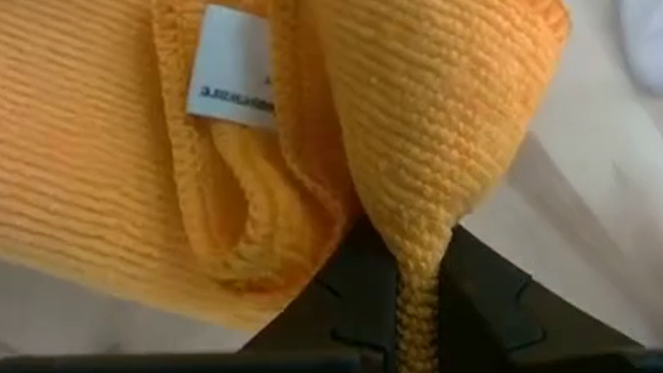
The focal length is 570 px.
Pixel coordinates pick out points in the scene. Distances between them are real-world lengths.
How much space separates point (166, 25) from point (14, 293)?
2.64 inches

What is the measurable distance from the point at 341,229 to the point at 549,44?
0.048 metres

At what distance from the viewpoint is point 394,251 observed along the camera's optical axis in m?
0.085

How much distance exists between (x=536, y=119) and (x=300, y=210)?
4.23 inches

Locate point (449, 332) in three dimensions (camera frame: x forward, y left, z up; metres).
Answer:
(0.077, -0.016, -0.019)

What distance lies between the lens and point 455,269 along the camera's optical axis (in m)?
0.078

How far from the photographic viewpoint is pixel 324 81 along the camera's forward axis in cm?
10.4

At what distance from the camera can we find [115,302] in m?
0.138

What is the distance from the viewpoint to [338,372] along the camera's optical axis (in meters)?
0.036

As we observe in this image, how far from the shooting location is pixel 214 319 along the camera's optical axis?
12.7cm

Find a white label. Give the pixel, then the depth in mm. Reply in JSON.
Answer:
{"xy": [232, 70], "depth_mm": 113}

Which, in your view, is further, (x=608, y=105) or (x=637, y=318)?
(x=637, y=318)

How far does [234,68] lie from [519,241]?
11.9 cm

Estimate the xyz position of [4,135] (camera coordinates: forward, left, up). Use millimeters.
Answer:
(114, 64, 10)

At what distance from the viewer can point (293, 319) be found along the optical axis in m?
0.066

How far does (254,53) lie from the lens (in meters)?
0.112

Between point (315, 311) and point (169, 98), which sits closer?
point (315, 311)

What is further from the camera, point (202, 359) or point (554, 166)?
point (554, 166)
